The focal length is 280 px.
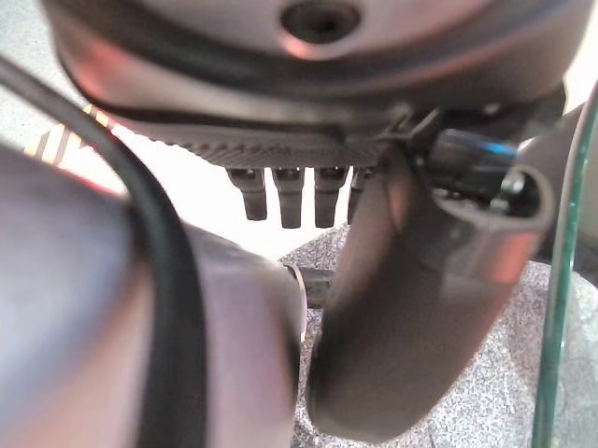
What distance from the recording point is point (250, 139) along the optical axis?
2.65 inches

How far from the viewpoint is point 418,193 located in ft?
0.193

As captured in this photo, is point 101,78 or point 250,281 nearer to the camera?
point 101,78

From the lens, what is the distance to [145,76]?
55 mm

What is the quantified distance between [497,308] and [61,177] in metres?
0.091

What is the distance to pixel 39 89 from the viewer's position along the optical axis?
0.083 m

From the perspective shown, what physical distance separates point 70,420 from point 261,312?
4.6cm

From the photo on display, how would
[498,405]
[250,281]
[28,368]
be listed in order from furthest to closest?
[498,405] → [250,281] → [28,368]

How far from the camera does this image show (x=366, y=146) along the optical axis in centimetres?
6.7

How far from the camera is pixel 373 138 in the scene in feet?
0.210

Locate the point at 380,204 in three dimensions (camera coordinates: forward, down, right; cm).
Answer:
(7.0, -0.8, 1.7)

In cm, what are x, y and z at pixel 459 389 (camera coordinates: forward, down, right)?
(51.2, 27.5, 26.3)

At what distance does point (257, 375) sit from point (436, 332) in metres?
0.048

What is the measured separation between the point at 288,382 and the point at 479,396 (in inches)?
22.49

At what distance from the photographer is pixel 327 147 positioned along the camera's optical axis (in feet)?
0.230

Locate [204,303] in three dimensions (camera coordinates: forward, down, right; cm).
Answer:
(6.2, 1.5, -2.4)

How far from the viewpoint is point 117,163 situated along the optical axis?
65 millimetres

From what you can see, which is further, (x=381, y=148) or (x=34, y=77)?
(x=34, y=77)

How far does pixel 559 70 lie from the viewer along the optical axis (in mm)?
52

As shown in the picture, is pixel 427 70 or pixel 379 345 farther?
pixel 379 345

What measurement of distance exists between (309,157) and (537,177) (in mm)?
53

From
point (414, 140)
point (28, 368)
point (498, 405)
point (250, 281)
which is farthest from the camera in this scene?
point (498, 405)

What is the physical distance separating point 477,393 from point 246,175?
59.7 centimetres
